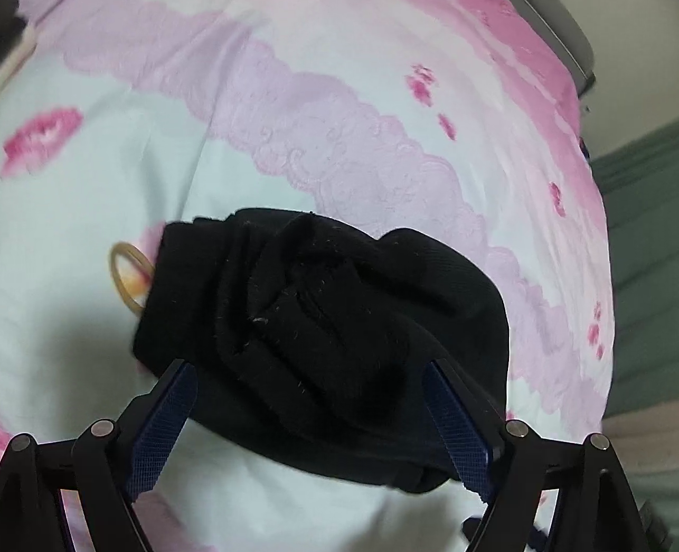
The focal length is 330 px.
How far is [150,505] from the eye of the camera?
0.151 m

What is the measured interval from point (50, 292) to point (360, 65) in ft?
1.110

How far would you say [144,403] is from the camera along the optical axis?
74mm

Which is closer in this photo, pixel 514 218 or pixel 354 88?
pixel 354 88

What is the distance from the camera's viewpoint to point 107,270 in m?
0.159

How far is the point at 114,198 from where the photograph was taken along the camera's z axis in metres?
0.164

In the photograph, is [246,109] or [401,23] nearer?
[246,109]

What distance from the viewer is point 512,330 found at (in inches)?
14.01

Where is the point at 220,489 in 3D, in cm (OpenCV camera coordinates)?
(-7.7, 14.7, 17.7)

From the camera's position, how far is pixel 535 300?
387mm

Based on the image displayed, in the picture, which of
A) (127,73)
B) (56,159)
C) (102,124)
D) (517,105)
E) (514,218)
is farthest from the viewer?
(517,105)

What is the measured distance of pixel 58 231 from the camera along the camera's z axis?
14.1cm

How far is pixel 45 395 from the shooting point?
0.128m

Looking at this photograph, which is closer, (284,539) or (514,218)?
(284,539)

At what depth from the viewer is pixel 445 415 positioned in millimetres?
89

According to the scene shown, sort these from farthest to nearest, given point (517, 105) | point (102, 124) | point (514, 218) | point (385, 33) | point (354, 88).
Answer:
1. point (517, 105)
2. point (514, 218)
3. point (385, 33)
4. point (354, 88)
5. point (102, 124)

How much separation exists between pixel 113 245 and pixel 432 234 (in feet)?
0.862

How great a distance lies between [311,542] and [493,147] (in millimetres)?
503

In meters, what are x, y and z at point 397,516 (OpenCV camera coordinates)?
(0.060, 0.221, 0.239)

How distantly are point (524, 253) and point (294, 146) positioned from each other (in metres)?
0.329

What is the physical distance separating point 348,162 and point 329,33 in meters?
0.169

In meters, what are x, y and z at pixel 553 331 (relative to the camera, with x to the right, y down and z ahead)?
(0.317, 0.080, 0.400)

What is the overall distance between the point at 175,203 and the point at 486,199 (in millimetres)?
334
